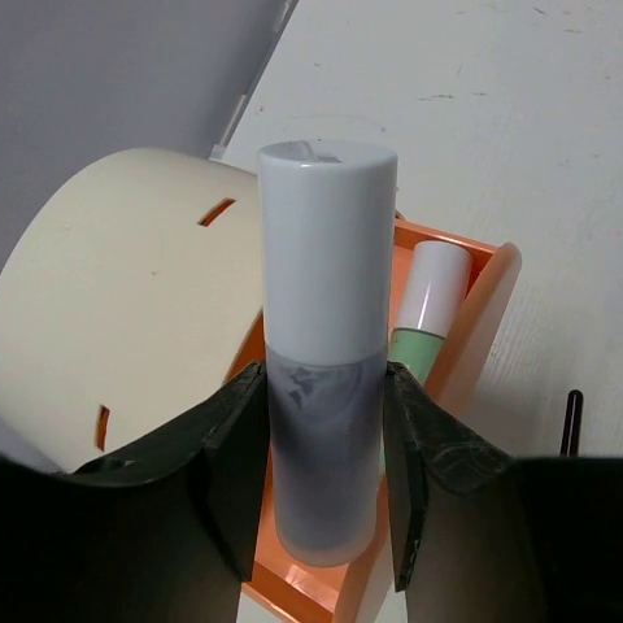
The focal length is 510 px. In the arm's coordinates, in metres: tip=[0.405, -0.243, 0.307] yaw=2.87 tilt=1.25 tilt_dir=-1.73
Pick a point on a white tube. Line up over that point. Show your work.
White tube: pixel (327, 260)
Spot straight below the gripper: (327, 373)
Gap right in the image ≈ 0.017 m
Gap up in the image ≈ 0.013 m
Image right, in the arm's axes = (cos(yaw), sin(yaw)) = (cos(2.87), sin(2.87)) = (-0.963, 0.268)
Image up, in the arm's axes = (-sin(yaw), cos(yaw)) = (-0.268, -0.963)
Move = gap right × image right + gap up × image up = 0.017 × (-0.963, 0.268) + 0.013 × (-0.268, -0.963) = (-0.020, -0.008) m
New position = tip + move = (0.405, -0.243) + (-0.020, -0.008) = (0.385, -0.251) m
Length of the move = √((-0.020)² + (-0.008)²) = 0.022 m
Lined up already (within 0.02 m)? 0.022 ≥ 0.02, so no
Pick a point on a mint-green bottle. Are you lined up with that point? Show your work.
Mint-green bottle: pixel (423, 318)
Spot straight below the gripper: (327, 373)
Gap right in the image ≈ 0.015 m
Gap up in the image ≈ 0.044 m
Image right, in the arm's axes = (cos(yaw), sin(yaw)) = (cos(2.87), sin(2.87)) = (-0.963, 0.268)
Image up, in the arm's axes = (-sin(yaw), cos(yaw)) = (-0.268, -0.963)
Move = gap right × image right + gap up × image up = 0.015 × (-0.963, 0.268) + 0.044 × (-0.268, -0.963) = (-0.026, -0.038) m
New position = tip + move = (0.405, -0.243) + (-0.026, -0.038) = (0.379, -0.281) m
Length of the move = √((-0.026)² + (-0.038)²) = 0.046 m
Lined up (within 0.02 m)? 0.046 ≥ 0.02, so no
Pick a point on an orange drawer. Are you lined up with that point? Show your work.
Orange drawer: pixel (492, 299)
Spot straight below the gripper: (327, 373)
Gap right in the image ≈ 0.047 m
Gap up in the image ≈ 0.045 m
Image right, in the arm's axes = (cos(yaw), sin(yaw)) = (cos(2.87), sin(2.87)) = (-0.963, 0.268)
Image up, in the arm's axes = (-sin(yaw), cos(yaw)) = (-0.268, -0.963)
Move = gap right × image right + gap up × image up = 0.047 × (-0.963, 0.268) + 0.045 × (-0.268, -0.963) = (-0.057, -0.031) m
New position = tip + move = (0.405, -0.243) + (-0.057, -0.031) = (0.348, -0.274) m
Length of the move = √((-0.057)² + (-0.031)²) = 0.065 m
Lined up (within 0.02 m)? 0.065 ≥ 0.02, so no
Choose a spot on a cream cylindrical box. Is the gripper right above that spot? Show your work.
Cream cylindrical box: pixel (123, 313)
Spot straight below the gripper: (327, 373)
Gap right in the image ≈ -0.114 m
Gap up in the image ≈ 0.045 m
Image right, in the arm's axes = (cos(yaw), sin(yaw)) = (cos(2.87), sin(2.87)) = (-0.963, 0.268)
Image up, in the arm's axes = (-sin(yaw), cos(yaw)) = (-0.268, -0.963)
Move = gap right × image right + gap up × image up = -0.114 × (-0.963, 0.268) + 0.045 × (-0.268, -0.963) = (0.098, -0.074) m
New position = tip + move = (0.405, -0.243) + (0.098, -0.074) = (0.503, -0.317) m
Length of the move = √(0.098² + (-0.074)²) = 0.123 m
Lined up (within 0.02 m)? 0.123 ≥ 0.02, so no
